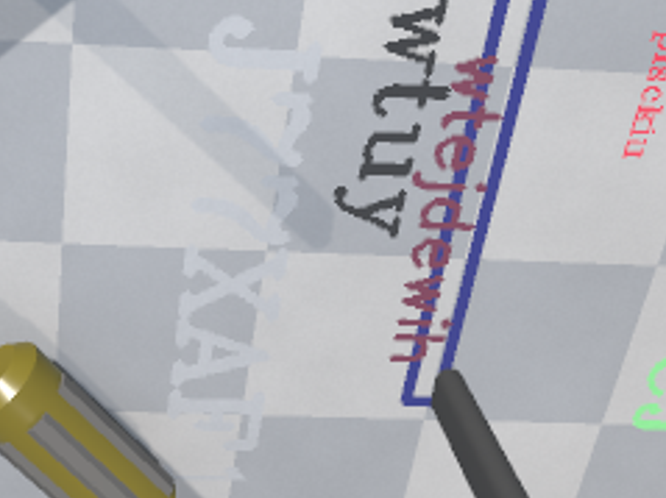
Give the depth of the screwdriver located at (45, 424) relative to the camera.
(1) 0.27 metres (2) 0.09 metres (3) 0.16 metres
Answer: (3)
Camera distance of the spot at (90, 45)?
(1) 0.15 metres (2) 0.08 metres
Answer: (1)
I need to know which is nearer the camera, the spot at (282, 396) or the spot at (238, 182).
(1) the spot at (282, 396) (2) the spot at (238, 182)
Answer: (2)
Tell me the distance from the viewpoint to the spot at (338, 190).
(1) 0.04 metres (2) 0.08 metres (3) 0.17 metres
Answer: (3)
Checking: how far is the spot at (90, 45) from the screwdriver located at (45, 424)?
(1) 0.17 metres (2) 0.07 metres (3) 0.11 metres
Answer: (2)
